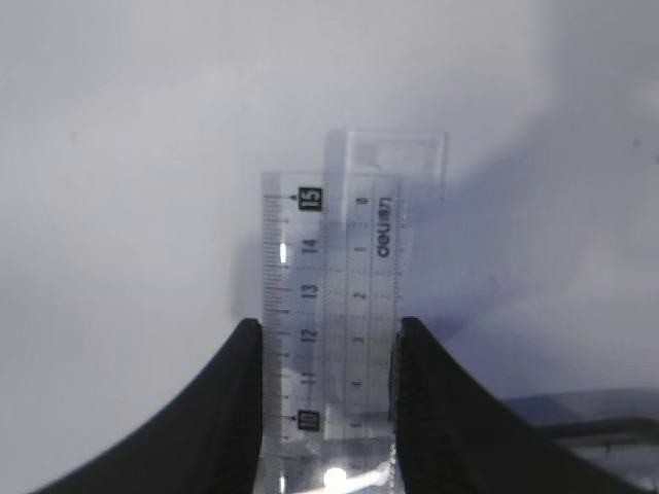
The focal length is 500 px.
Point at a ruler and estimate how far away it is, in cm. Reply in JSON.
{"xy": [333, 226], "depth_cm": 10.2}
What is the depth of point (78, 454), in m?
0.15
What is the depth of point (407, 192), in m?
0.12
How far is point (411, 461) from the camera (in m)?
0.10
